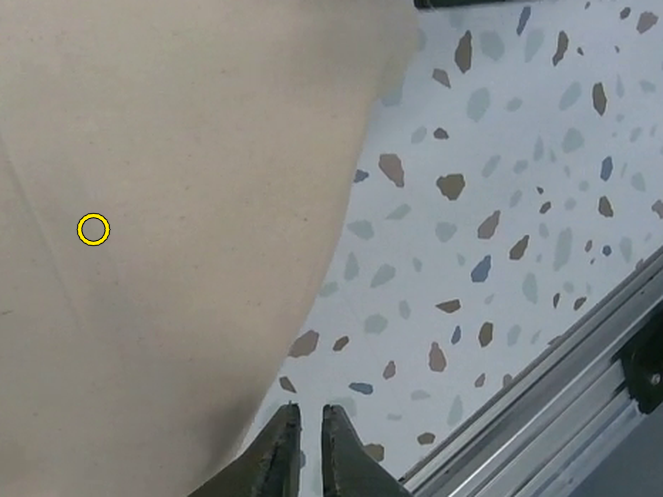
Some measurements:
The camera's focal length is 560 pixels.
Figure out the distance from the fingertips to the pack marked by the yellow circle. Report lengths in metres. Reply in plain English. About 0.110 m from the pack marked by the yellow circle.
